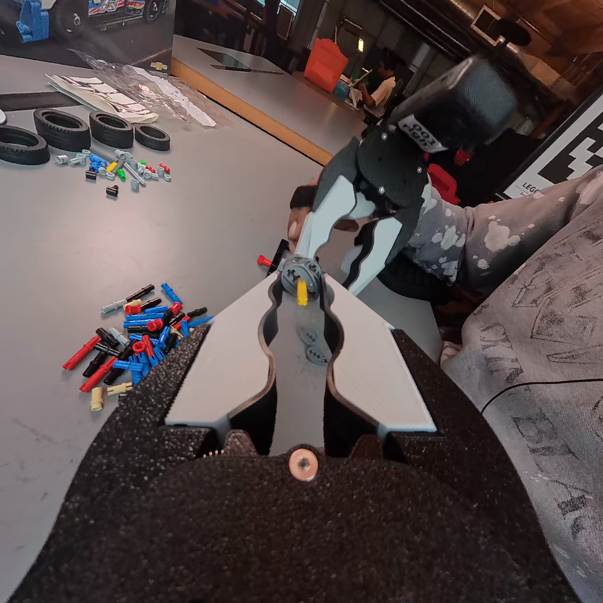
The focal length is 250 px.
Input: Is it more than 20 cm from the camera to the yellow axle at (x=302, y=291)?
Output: No.
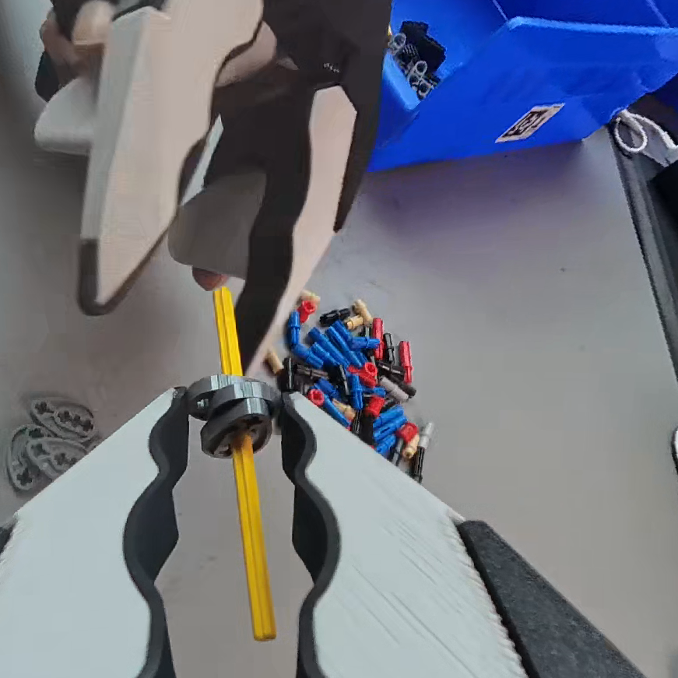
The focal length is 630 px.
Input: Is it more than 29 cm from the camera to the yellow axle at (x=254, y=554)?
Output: No.
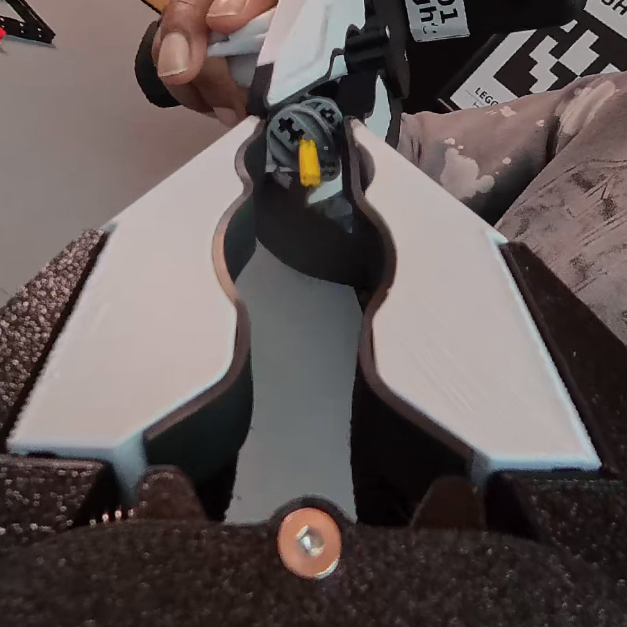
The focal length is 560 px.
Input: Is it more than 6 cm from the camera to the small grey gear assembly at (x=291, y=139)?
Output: Yes.
